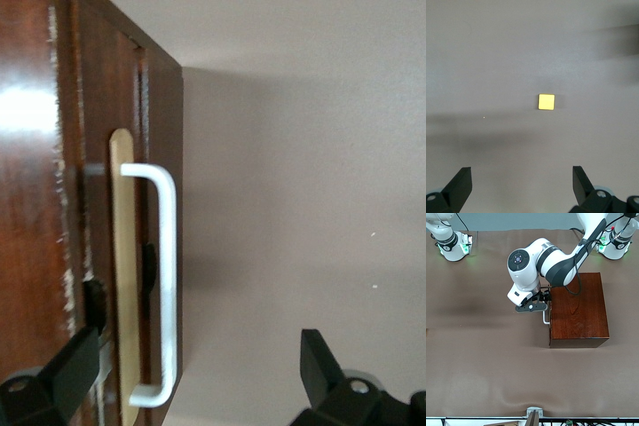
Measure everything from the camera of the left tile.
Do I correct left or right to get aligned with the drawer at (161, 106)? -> Left.
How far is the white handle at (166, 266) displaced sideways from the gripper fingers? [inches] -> 0.9in to the left.
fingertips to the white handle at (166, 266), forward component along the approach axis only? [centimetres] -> Approx. 5.4cm.
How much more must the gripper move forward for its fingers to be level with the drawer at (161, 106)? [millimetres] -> Approx. 124mm.
